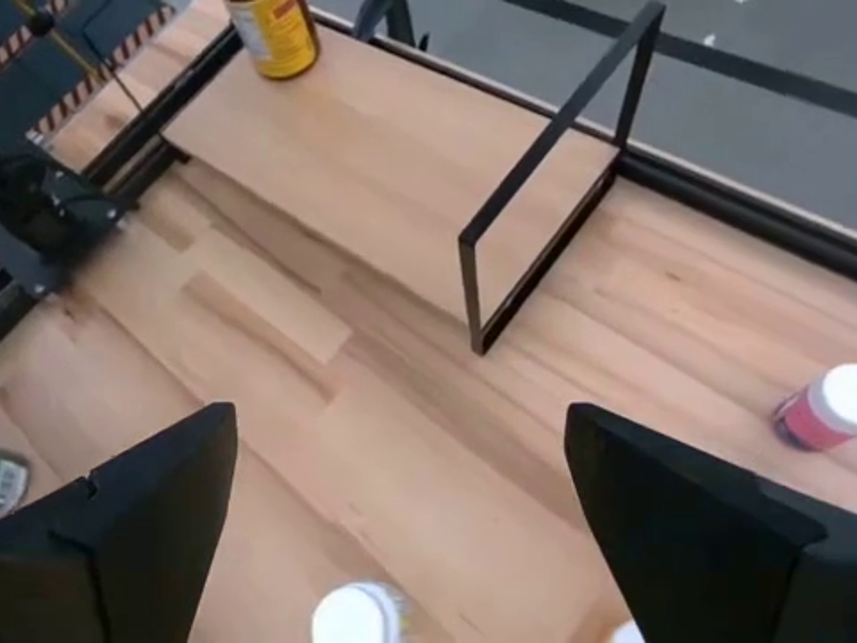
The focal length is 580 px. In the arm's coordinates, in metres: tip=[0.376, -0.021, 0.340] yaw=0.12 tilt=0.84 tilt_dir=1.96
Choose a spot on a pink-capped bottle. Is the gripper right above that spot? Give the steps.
Pink-capped bottle: pixel (840, 409)
Spot straight below the gripper: (507, 554)
Gap right in the image: about 0.199 m
Gap up in the image: about 0.070 m
Image right, in the arm's axes = (cos(yaw), sin(yaw)) = (cos(0.12), sin(0.12)) = (0.993, 0.120)
Image up, in the arm's axes = (-sin(yaw), cos(yaw)) = (-0.120, 0.993)
Move = gap right * image right + gap up * image up = 0.199 * (0.993, 0.120) + 0.070 * (-0.120, 0.993) = (0.189, 0.093) m
New position = tip + move = (0.376, -0.021) + (0.189, 0.093) = (0.565, 0.072) m
Length of the move = sqrt(0.189^2 + 0.093^2) = 0.211 m
Lined up (within 0.02 m)? 0.211 >= 0.02, so no
